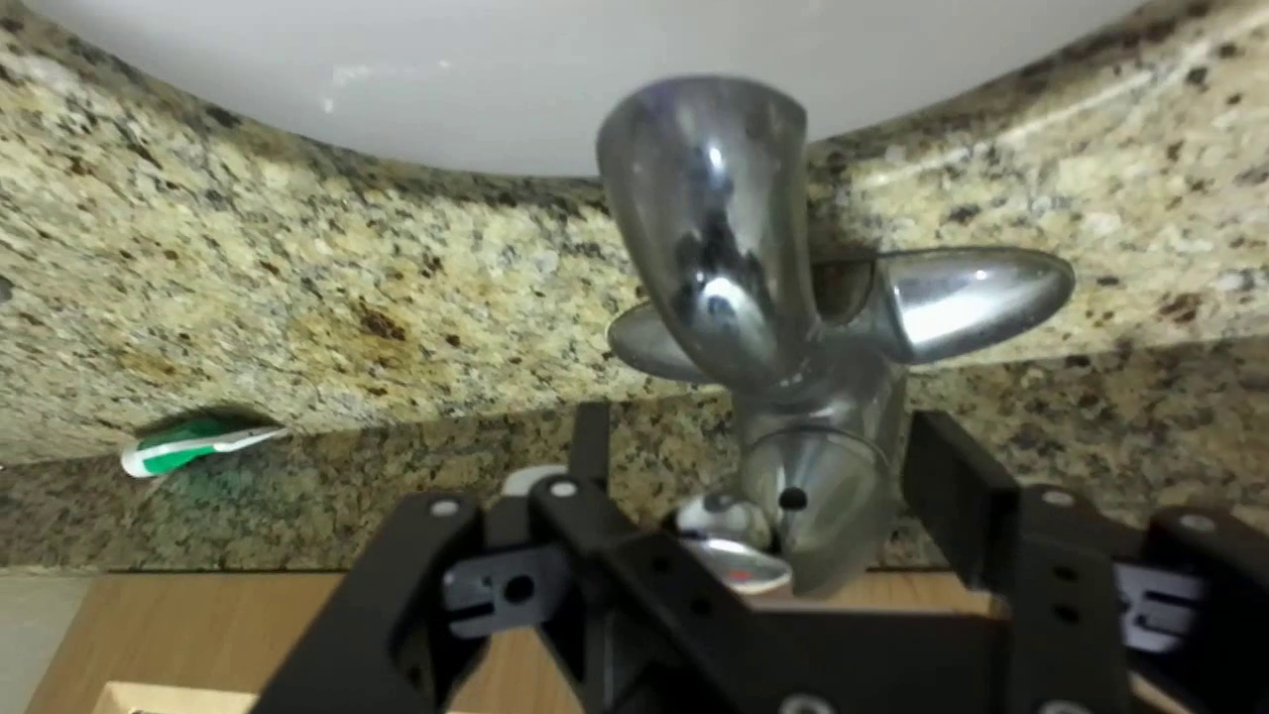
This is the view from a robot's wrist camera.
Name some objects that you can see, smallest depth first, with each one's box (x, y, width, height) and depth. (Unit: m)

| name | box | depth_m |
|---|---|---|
| chrome faucet | [597, 76, 477, 520] | 0.134 |
| white sink | [27, 0, 1113, 176] | 0.220 |
| green white tube | [121, 417, 166, 61] | 0.407 |

